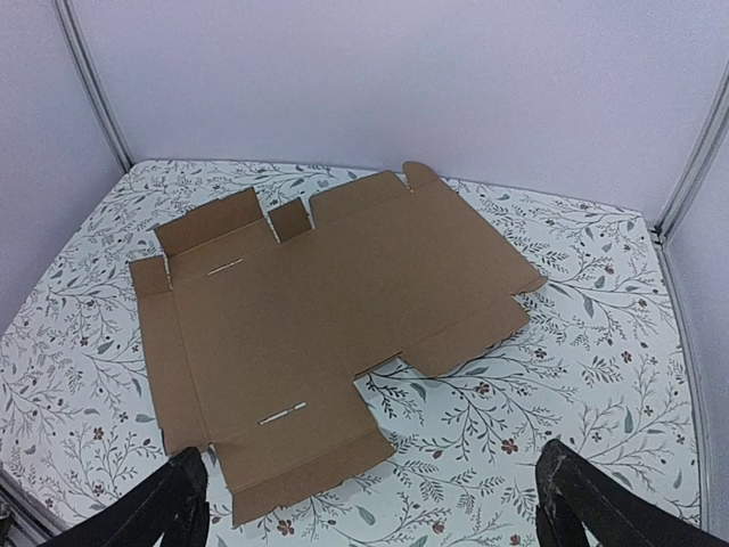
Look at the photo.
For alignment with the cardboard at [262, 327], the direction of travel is left.
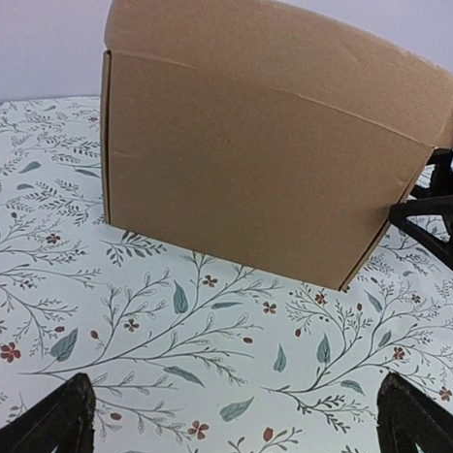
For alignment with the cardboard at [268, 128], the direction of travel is right.
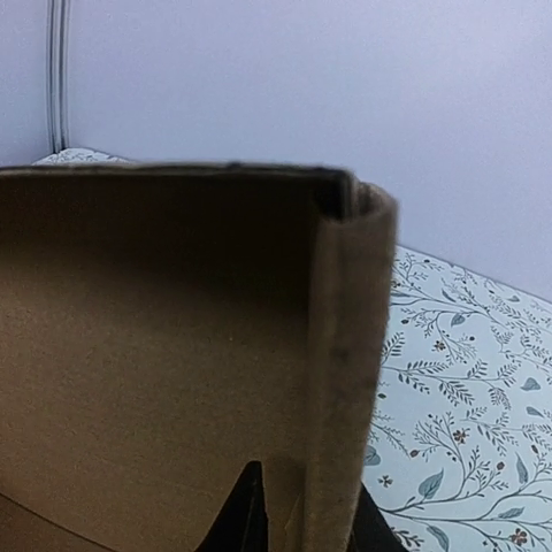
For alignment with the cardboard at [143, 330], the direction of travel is left.
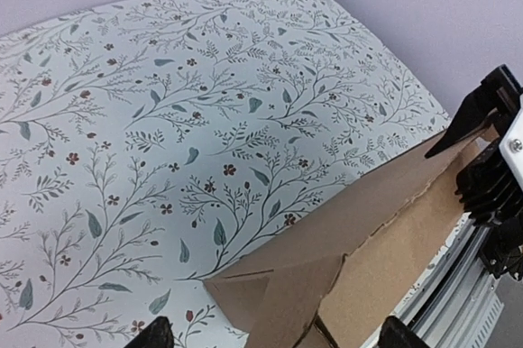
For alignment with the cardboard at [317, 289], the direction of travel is right.
